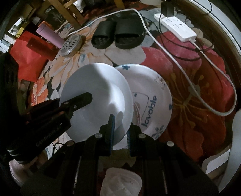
| real distance the spot at pixel (140, 32) to the spot at pixel (108, 93) | 9.9 inches |
| real distance the spot at pixel (99, 86) to the spot at pixel (172, 27) | 13.0 inches |
| real distance the spot at pixel (155, 65) to the spot at pixel (48, 48) | 22.5 inches |
| depth to the spot at pixel (172, 27) | 8.8 inches |
| the spot at pixel (108, 93) depth | 6.1 inches |
| the spot at pixel (48, 48) camera distance | 14.9 inches |
| more remote of the spot at pixel (68, 44) and the spot at pixel (155, 65) | The spot at pixel (68, 44) |
